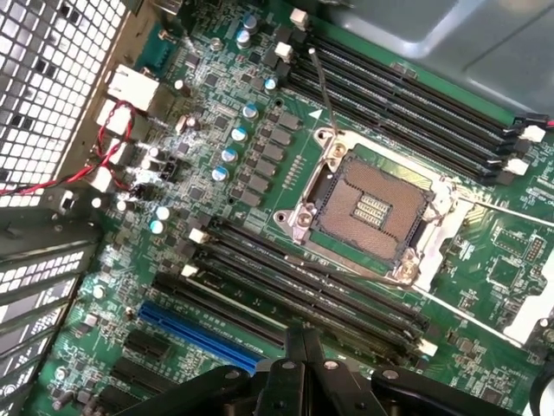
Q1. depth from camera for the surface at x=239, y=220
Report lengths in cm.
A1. 21.1 cm

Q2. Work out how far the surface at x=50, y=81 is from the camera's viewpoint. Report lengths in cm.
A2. 14.5 cm

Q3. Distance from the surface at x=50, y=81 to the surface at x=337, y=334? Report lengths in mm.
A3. 199 mm

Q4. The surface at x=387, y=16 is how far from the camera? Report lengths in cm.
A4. 18.5 cm

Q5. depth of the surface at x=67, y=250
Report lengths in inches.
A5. 7.2 in

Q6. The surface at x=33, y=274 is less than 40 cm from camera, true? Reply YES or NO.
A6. YES

